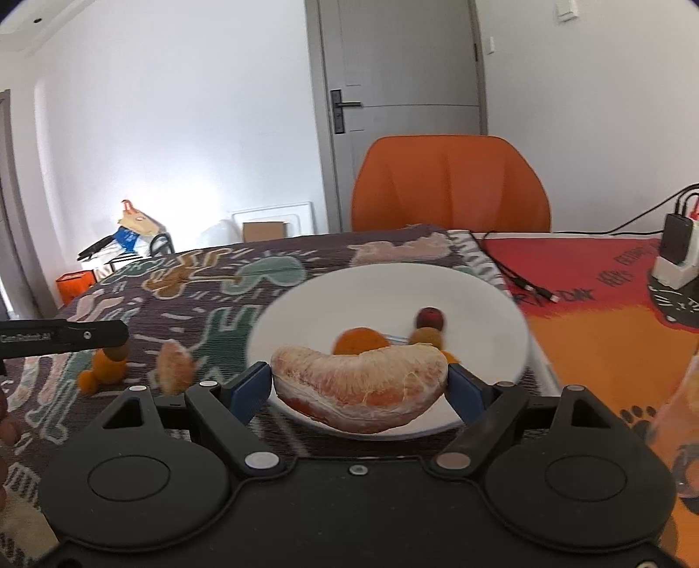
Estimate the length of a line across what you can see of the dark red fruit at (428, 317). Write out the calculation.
Real span ≈ 2.3 cm
Opposite edges: (416, 316), (444, 320)
Apparent span = √((444 - 416)² + (320 - 316)²) = 28 px
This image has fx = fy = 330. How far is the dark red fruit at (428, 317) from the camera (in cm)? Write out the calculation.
Distance from the camera = focal length · real span / apparent span = 330 · 2.3 / 28 = 27.1 cm
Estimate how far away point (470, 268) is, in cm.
35.1
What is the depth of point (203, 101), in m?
1.409
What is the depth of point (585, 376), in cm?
21.1
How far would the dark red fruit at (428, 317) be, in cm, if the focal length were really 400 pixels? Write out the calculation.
Distance from the camera = focal length · real span / apparent span = 400 · 2.3 / 28 = 32.9 cm
